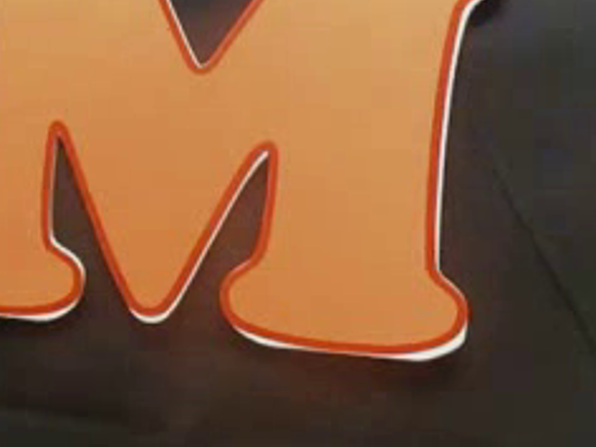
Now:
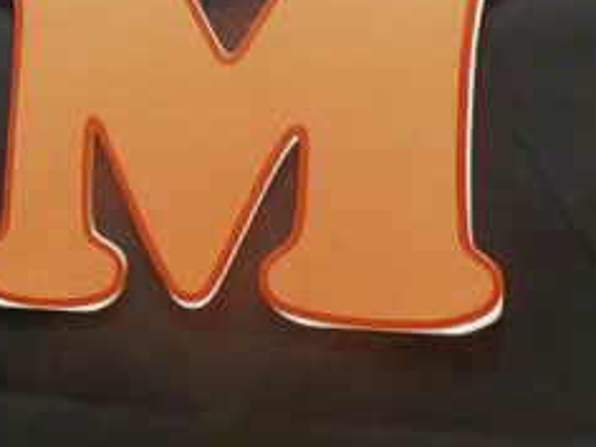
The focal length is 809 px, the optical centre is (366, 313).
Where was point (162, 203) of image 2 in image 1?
[124, 213]
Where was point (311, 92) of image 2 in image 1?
[283, 107]
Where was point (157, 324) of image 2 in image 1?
[113, 336]
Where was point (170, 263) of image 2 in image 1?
[129, 276]
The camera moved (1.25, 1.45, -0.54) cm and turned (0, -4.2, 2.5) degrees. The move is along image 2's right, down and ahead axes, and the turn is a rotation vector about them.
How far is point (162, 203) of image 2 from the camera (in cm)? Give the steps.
In image 1: (124, 213)
Lens distortion: too large to triangulate
Estimated depth ≈ 48.5 cm
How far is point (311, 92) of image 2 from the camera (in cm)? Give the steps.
In image 1: (283, 107)
Lens distortion: too large to triangulate
Estimated depth ≈ 46.5 cm
